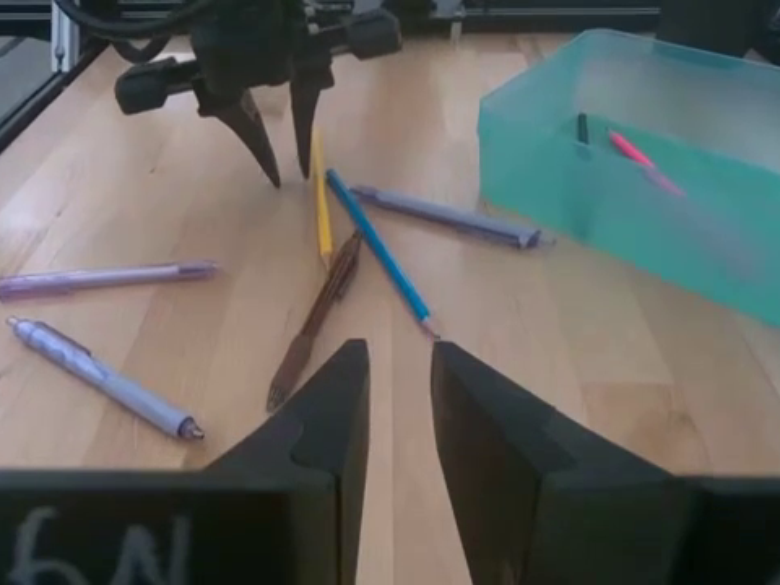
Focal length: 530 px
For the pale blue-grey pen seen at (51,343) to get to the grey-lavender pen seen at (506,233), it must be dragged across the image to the right.
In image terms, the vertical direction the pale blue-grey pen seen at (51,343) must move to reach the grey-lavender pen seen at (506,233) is up.
